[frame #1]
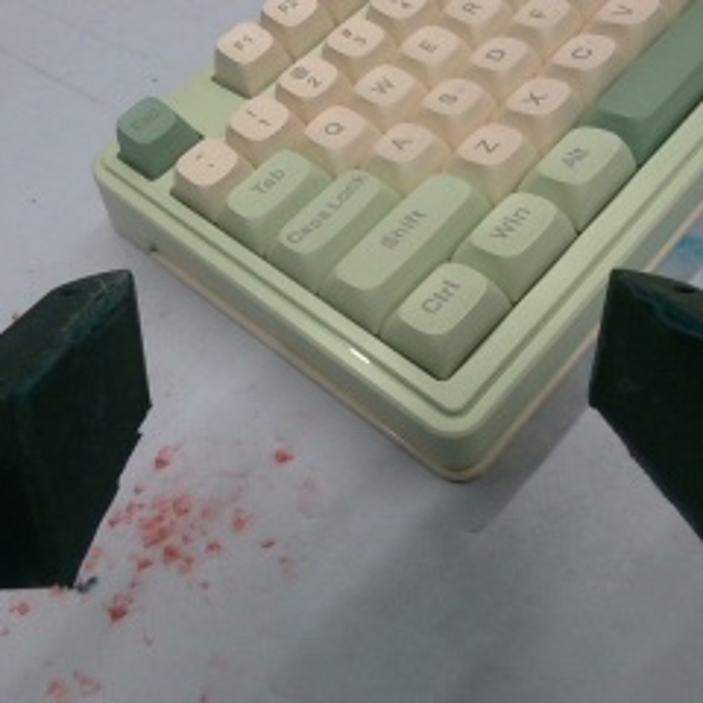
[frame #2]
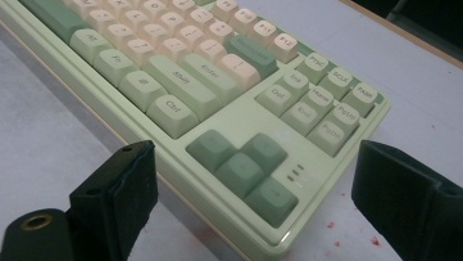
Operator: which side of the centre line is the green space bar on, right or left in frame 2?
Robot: Left.
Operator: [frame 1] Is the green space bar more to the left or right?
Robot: Right.
